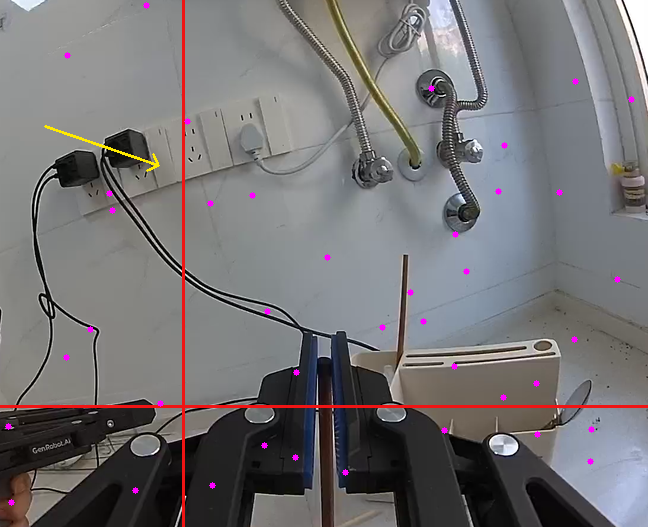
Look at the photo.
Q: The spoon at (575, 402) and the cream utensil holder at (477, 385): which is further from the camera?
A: the cream utensil holder
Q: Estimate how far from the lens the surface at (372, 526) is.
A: approximately 32.0 centimetres
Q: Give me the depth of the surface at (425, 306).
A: approximately 59.8 centimetres
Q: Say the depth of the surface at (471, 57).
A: approximately 45.4 centimetres
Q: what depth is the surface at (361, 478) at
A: approximately 6.7 centimetres
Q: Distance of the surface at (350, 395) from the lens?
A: approximately 8.9 centimetres
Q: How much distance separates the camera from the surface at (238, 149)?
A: approximately 48.7 centimetres
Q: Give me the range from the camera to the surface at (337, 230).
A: approximately 54.5 centimetres
